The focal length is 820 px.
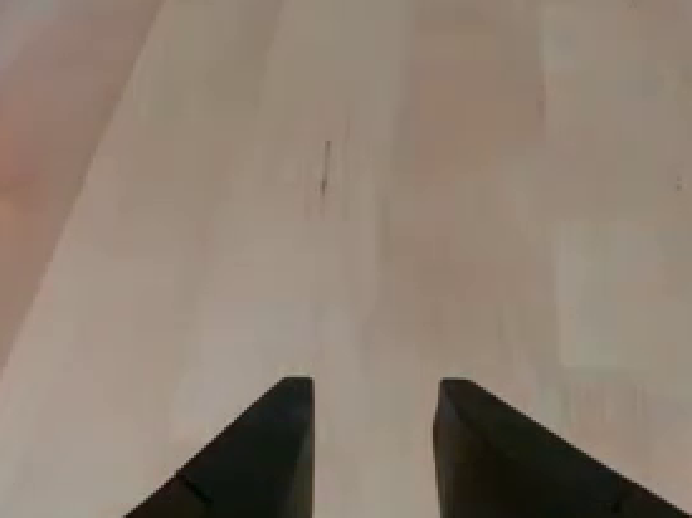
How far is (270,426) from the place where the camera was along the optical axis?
0.088m

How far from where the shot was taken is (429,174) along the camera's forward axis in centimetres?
23.5

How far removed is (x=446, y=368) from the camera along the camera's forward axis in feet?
0.634

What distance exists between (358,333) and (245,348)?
0.028 meters

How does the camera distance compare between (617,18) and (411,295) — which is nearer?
(411,295)

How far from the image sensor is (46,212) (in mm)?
232

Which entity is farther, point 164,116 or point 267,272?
point 164,116

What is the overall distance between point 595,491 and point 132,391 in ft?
0.459

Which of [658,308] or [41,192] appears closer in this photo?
[658,308]

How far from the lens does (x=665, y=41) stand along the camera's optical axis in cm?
27.0

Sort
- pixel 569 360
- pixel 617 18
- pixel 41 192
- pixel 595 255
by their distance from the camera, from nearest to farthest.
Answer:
pixel 569 360
pixel 595 255
pixel 41 192
pixel 617 18

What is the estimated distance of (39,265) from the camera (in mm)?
219

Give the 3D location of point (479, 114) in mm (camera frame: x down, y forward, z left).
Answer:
(-44, 251, -40)

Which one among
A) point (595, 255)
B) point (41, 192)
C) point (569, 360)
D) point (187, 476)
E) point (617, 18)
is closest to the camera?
point (187, 476)

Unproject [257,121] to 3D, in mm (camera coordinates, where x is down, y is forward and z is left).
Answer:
(-43, 254, 28)

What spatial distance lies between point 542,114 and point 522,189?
3.3cm

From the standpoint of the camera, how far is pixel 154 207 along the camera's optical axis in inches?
9.10

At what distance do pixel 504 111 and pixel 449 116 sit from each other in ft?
0.055

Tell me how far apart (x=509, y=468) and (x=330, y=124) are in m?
0.185

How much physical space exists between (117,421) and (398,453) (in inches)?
2.58

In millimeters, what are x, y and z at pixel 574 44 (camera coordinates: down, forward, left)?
(-70, 271, -74)

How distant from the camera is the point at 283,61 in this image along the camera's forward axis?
27.2 centimetres

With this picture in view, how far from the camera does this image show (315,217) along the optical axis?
0.743 feet
